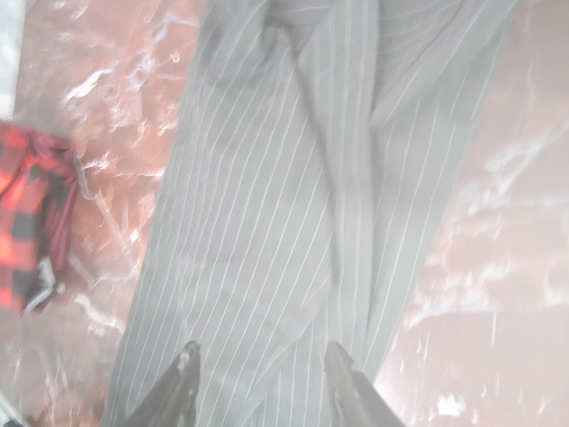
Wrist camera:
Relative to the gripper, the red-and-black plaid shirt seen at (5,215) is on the left.
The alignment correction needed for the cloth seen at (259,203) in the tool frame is 0.002 m right and 0.008 m up.
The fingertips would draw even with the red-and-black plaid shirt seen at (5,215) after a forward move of 0.227 m.
